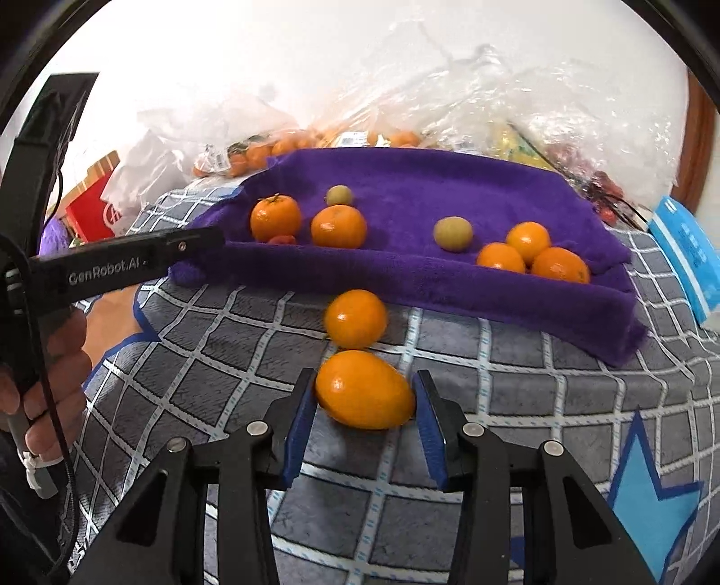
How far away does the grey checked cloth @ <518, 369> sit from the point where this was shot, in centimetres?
13 centimetres
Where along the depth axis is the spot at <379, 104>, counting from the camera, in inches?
13 inches
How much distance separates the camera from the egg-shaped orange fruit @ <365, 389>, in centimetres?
10 centimetres
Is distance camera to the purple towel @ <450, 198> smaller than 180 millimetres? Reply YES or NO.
NO
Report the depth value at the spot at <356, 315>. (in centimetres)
14 centimetres
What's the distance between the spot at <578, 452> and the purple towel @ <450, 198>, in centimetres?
24 centimetres
